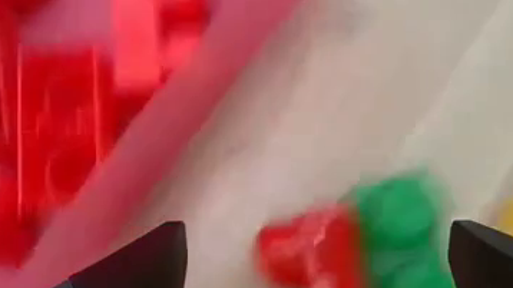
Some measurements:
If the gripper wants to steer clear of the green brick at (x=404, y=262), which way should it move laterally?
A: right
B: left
B
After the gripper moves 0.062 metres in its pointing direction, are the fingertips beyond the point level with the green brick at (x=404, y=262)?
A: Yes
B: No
A
